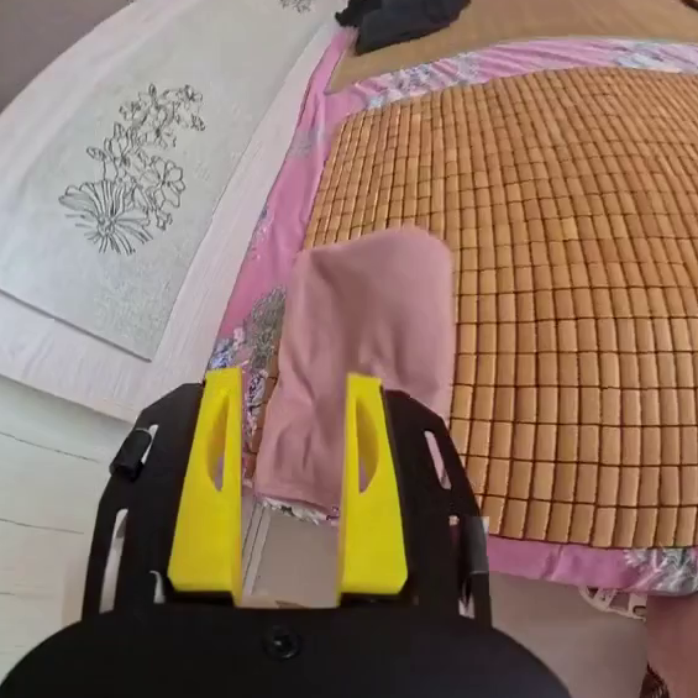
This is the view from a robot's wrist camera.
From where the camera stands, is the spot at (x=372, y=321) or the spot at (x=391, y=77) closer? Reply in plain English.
Out of the spot at (x=372, y=321) and the spot at (x=391, y=77), closest to the camera is the spot at (x=372, y=321).

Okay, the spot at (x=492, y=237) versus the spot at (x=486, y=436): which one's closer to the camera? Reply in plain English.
The spot at (x=492, y=237) and the spot at (x=486, y=436) differ in depth, and the closer of them is the spot at (x=486, y=436).

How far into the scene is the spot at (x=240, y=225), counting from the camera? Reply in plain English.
The spot at (x=240, y=225) has a depth from the camera of 73.4cm.

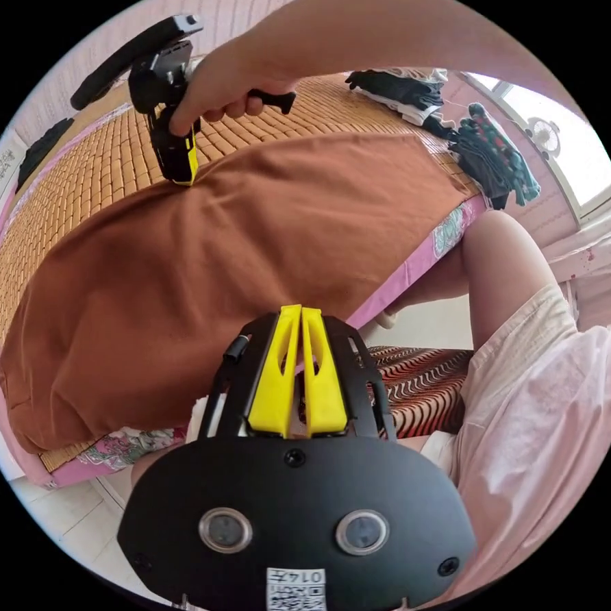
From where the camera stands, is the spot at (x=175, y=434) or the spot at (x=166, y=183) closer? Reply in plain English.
Out of the spot at (x=175, y=434) and the spot at (x=166, y=183), closest to the camera is the spot at (x=175, y=434).

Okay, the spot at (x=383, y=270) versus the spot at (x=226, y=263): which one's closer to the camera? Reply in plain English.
The spot at (x=383, y=270) and the spot at (x=226, y=263) differ in depth, and the closer of them is the spot at (x=226, y=263).

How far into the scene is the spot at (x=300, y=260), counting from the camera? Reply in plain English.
The spot at (x=300, y=260) has a depth from the camera of 21.0cm.

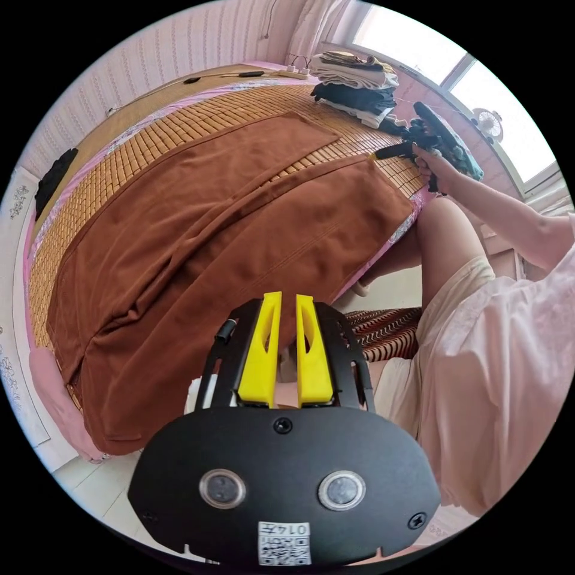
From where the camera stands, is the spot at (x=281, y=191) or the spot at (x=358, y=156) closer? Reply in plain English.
Out of the spot at (x=281, y=191) and the spot at (x=358, y=156), closest to the camera is the spot at (x=281, y=191).

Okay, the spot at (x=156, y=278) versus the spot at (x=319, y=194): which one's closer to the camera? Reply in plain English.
The spot at (x=156, y=278) and the spot at (x=319, y=194) differ in depth, and the closer of them is the spot at (x=156, y=278).

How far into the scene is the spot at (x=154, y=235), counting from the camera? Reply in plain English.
The spot at (x=154, y=235) has a depth from the camera of 26.1cm.

